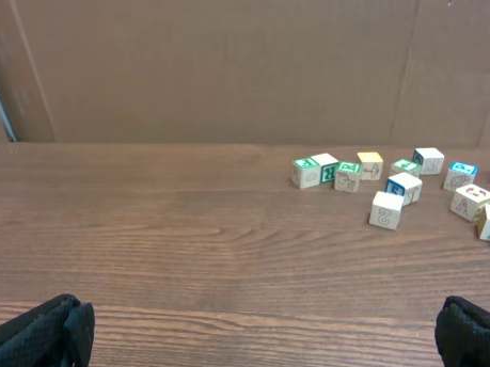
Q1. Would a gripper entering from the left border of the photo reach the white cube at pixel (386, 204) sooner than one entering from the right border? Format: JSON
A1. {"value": "no"}

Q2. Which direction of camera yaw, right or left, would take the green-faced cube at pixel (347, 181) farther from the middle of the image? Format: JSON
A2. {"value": "left"}

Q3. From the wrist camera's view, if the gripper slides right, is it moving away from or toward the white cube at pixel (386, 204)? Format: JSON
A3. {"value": "toward"}

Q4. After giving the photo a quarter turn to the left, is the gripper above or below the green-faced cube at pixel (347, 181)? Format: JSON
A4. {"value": "below"}

